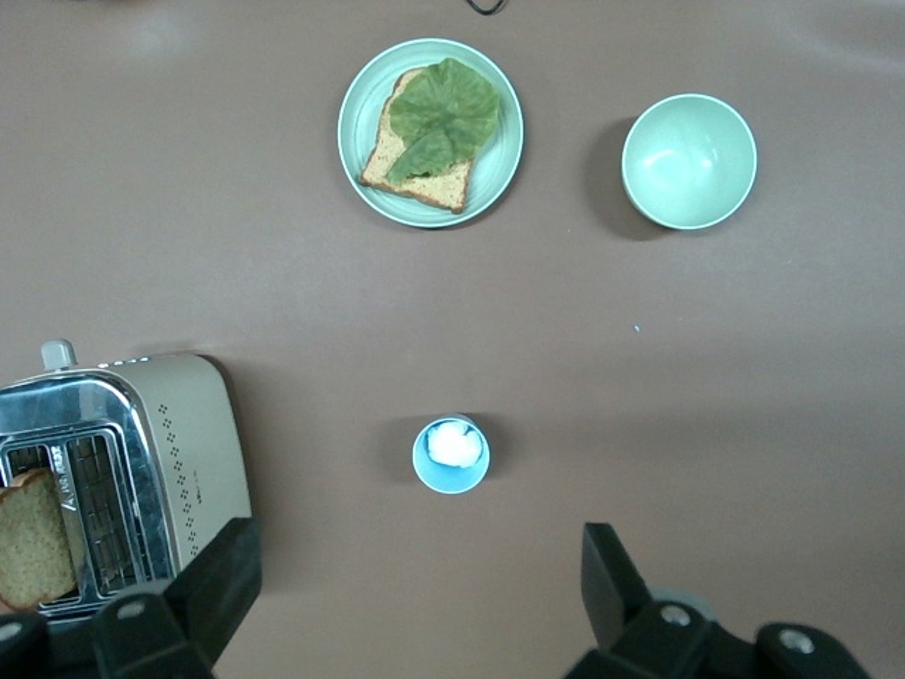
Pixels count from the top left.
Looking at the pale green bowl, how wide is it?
It's about 13.3 cm across.

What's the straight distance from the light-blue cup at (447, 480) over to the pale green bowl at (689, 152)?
Roughly 43.6 cm.

